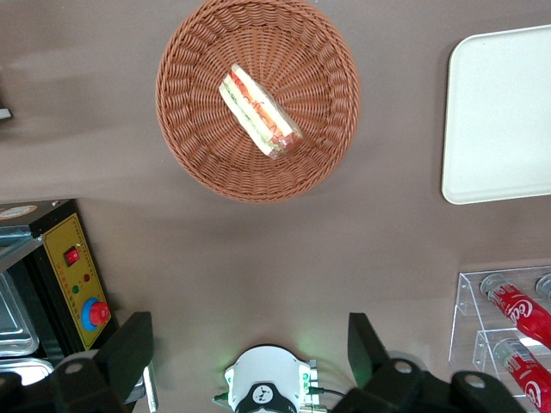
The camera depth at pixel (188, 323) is 27.3 inches.
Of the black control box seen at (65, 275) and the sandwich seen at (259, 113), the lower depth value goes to the sandwich.
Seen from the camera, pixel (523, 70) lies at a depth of 19.8 inches.
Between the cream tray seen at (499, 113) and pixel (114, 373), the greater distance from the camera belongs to the cream tray seen at (499, 113).
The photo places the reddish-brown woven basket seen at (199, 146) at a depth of 21.0 inches.
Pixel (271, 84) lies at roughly 19.6 inches from the camera.
